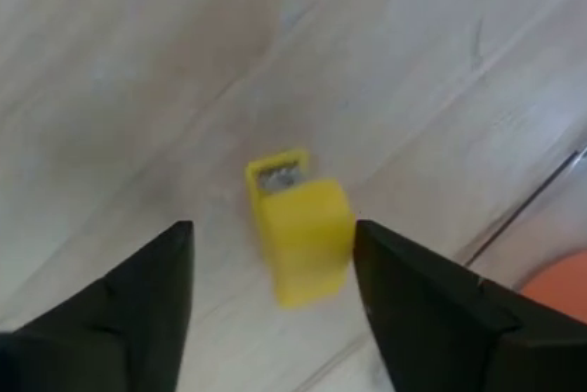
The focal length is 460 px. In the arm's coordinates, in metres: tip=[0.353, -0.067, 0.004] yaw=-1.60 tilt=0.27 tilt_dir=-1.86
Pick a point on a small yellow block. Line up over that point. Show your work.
Small yellow block: pixel (302, 210)
Spot straight below the gripper: (271, 235)
Gap right in the image ~ 0.004 m
Gap up in the image ~ 0.011 m
Image right, in the arm's axes = (cos(yaw), sin(yaw)) = (cos(-1.60), sin(-1.60)) = (-0.029, -1.000)
Image up, in the arm's axes = (-sin(yaw), cos(yaw)) = (1.000, -0.029)
Move = gap right * image right + gap up * image up = 0.004 * (-0.029, -1.000) + 0.011 * (1.000, -0.029) = (0.011, -0.004) m
Goal = tip + move = (0.353, -0.067) + (0.011, -0.004) = (0.364, -0.071) m
Distance to move = sqrt(0.011**2 + (-0.004)**2) = 0.012 m
Lined up already (within 0.02 m)? 0.012 < 0.02, so yes
